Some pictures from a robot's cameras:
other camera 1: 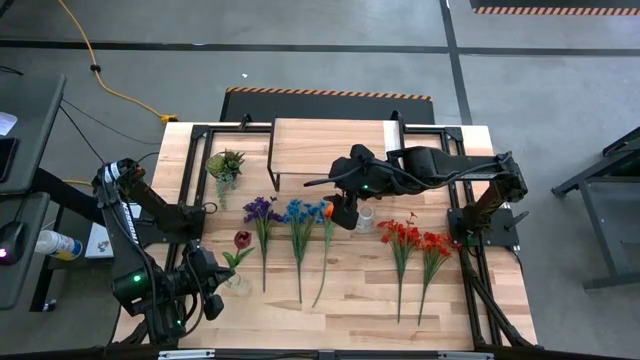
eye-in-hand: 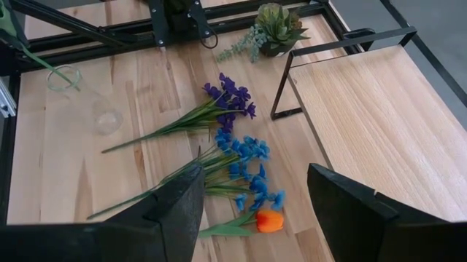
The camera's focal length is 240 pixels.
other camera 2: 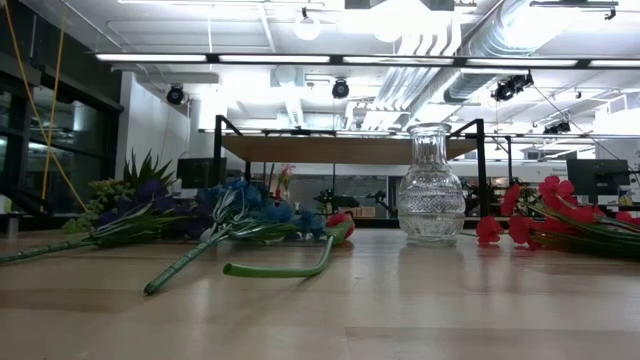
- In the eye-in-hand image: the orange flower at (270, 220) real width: 4.3 cm
